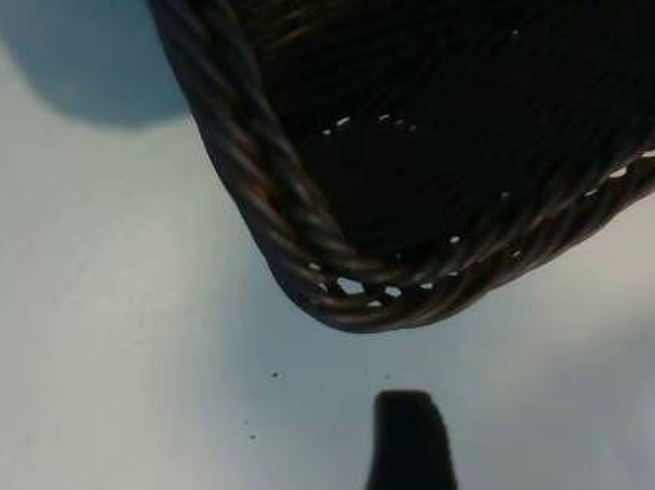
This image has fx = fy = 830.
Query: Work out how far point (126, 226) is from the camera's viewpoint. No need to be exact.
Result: 9 in
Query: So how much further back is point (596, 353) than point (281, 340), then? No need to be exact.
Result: 3 in
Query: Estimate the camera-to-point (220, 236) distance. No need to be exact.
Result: 9 in
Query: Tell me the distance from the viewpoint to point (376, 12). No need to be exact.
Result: 9 in
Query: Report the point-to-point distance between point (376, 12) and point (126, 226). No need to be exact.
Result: 4 in
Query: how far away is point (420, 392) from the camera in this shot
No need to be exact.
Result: 12 in
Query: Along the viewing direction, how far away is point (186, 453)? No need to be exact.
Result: 10 in
